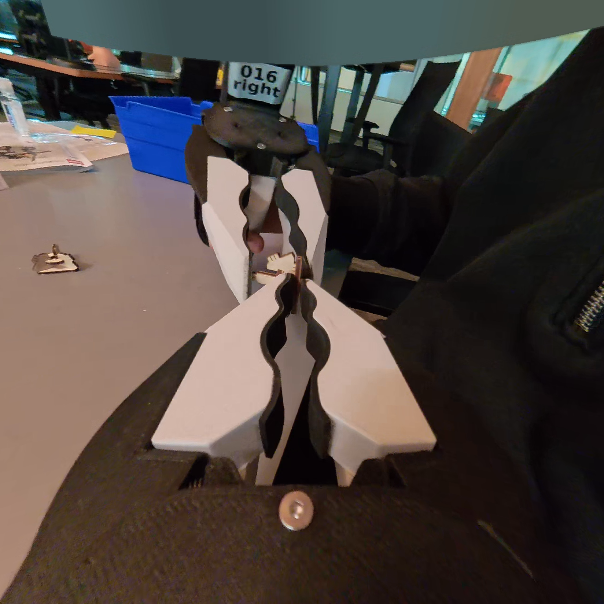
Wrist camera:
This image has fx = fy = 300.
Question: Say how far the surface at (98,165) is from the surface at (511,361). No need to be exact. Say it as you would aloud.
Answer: sixty-three centimetres

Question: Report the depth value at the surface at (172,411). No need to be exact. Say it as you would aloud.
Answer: seven centimetres

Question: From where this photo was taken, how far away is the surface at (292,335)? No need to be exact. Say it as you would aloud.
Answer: twenty-five centimetres

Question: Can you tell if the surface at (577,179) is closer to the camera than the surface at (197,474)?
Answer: no

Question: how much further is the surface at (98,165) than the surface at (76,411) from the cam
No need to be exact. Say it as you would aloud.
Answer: thirty-four centimetres

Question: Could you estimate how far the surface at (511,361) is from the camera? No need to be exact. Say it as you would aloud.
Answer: seventeen centimetres

